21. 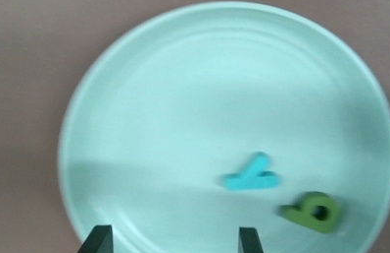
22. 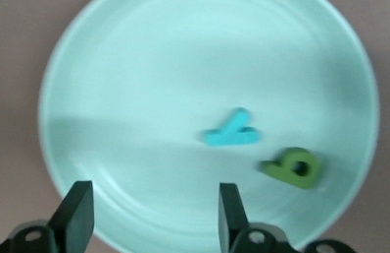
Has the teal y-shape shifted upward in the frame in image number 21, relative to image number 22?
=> no
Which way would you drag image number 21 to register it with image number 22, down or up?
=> up
